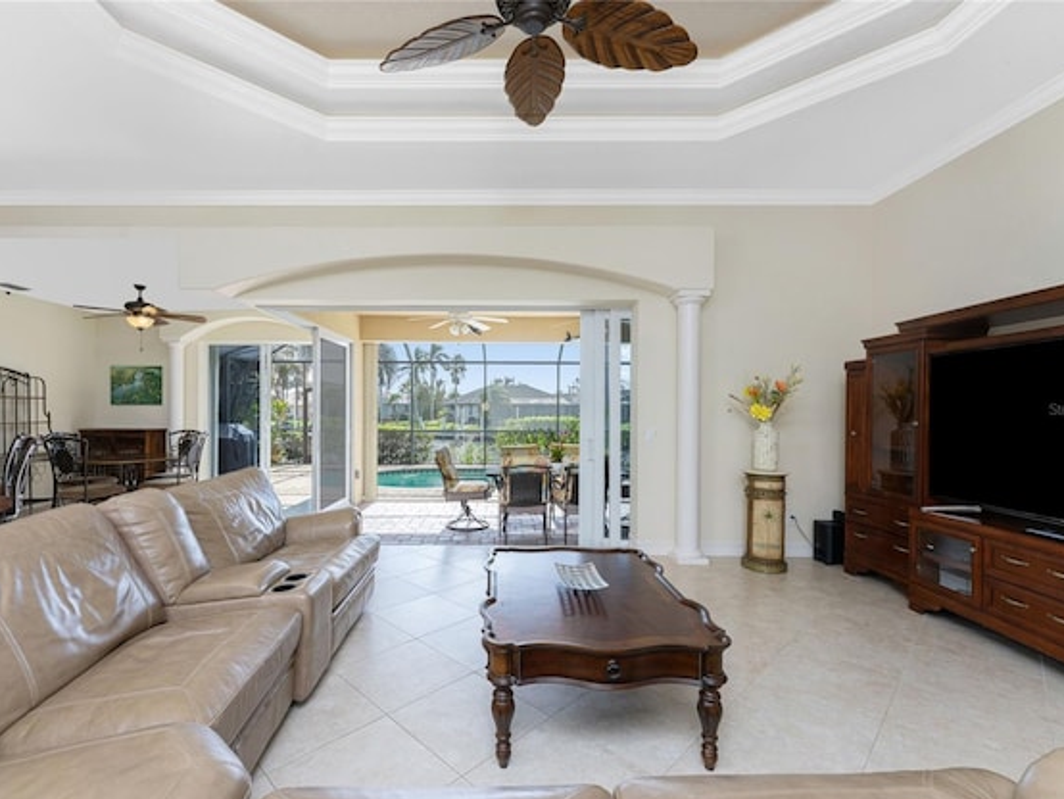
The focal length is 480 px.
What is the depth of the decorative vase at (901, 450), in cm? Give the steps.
Endpoints: (904, 422), (901, 472)
Real size ≈ 37.1 cm
Apparent size = sqrt((904 - 901)^2 + (472 - 422)^2) = 50 px
Depth = focal length * real size / apparent size = 480 * 37.1 / 50 = 356.2 cm
